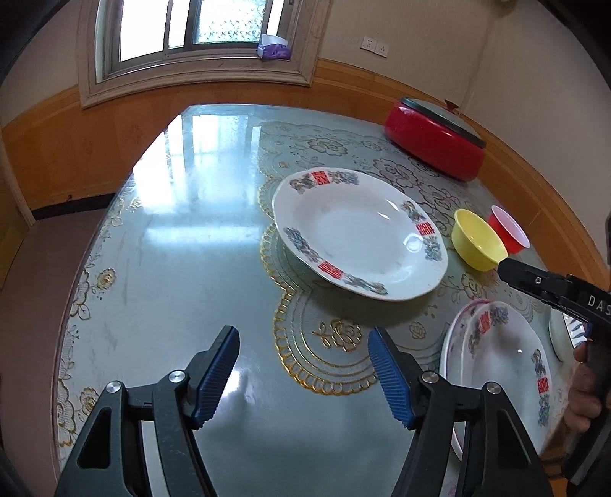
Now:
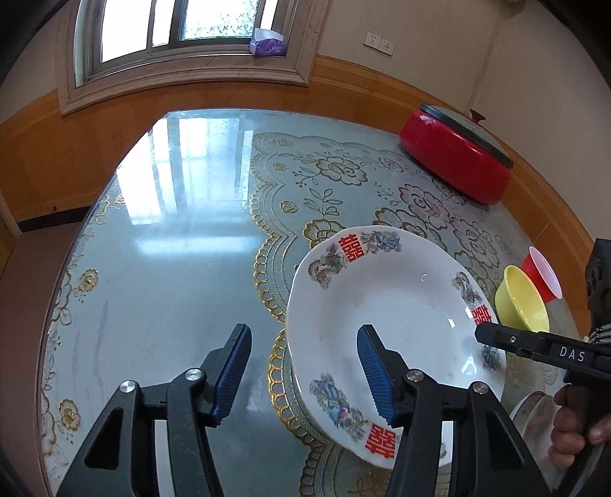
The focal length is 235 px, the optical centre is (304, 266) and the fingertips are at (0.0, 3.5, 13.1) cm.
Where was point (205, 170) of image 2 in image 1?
[215, 163]
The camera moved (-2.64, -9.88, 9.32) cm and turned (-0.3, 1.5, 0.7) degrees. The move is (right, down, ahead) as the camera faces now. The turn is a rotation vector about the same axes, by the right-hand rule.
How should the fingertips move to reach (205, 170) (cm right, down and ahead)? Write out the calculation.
Match in image 1: (215, 163)
Lens distortion: too large to triangulate
Depth by eye ≈ 28.0 cm
Right of the camera ≈ -13.5 cm
Down from the camera ≈ -13.1 cm
From the fingertips = (right, down, depth) − fingertips = (-13.5, -13.1, 28.0) − (0.0, 3.5, 13.1) = (-13.5, -16.6, 14.9) cm
Between the fingers? no
